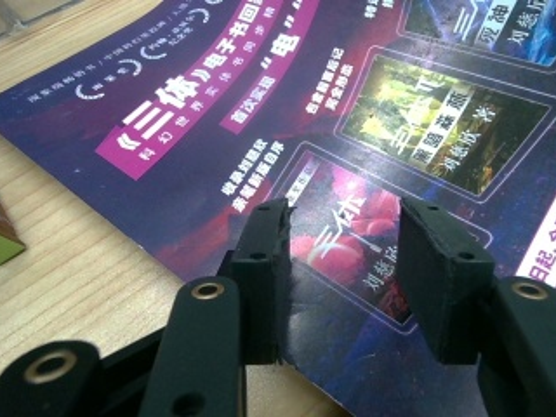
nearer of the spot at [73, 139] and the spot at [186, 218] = The spot at [186, 218].
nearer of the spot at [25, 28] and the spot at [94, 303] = The spot at [94, 303].
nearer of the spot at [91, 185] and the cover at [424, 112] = The cover at [424, 112].
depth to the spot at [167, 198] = 13 centimetres.
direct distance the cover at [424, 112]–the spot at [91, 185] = 12 centimetres.
